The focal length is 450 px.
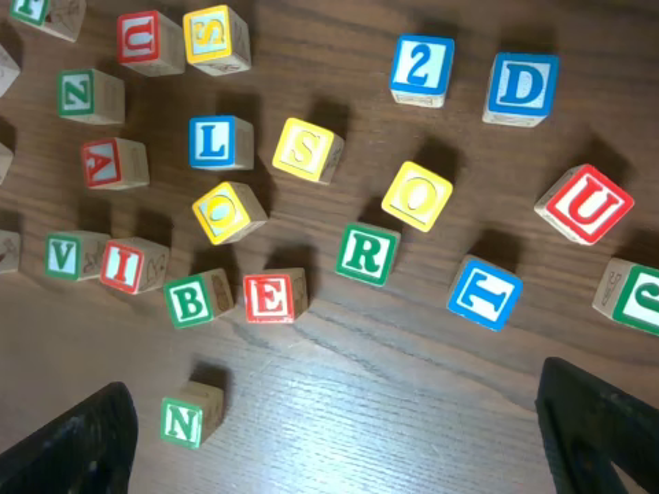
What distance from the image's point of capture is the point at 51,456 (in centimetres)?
6.8

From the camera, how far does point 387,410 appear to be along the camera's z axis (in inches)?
11.27

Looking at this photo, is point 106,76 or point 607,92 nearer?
point 607,92

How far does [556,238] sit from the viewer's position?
254 millimetres

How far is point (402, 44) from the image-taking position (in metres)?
0.237

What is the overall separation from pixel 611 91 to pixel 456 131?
0.083 m

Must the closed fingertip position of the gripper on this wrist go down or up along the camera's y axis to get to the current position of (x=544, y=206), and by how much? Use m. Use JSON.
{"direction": "up", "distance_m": 0.055}

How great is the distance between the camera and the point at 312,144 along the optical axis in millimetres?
253

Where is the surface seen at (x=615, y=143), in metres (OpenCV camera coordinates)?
(0.156, -0.057, 0.243)

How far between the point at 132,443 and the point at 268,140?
0.226 m

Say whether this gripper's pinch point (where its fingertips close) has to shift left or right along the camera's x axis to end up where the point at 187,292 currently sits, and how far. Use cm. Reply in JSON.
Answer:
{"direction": "left", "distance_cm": 8.8}

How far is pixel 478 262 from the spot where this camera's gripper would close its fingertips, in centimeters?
16.5

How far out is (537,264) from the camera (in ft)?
0.846

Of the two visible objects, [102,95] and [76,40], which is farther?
[76,40]

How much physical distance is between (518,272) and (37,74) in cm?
36.8

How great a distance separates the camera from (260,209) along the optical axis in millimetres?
288

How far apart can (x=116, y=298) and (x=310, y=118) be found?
0.196 meters

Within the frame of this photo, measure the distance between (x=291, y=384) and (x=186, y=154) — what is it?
17.4cm

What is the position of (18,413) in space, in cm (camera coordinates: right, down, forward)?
(-25.8, 13.8, 36.1)

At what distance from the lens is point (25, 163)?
33.9 centimetres

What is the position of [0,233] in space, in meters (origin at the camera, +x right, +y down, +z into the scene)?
(-0.251, -0.010, 0.332)

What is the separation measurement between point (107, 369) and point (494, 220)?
0.297 meters

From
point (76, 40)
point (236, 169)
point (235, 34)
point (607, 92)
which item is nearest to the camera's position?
point (607, 92)

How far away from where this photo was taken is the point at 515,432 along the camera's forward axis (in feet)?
0.881

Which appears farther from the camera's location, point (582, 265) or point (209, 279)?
point (209, 279)

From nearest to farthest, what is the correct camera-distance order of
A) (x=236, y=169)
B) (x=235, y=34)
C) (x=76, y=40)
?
(x=235, y=34)
(x=236, y=169)
(x=76, y=40)

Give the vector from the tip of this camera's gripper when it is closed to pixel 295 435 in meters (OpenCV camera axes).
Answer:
(-0.021, 0.094, 0.208)
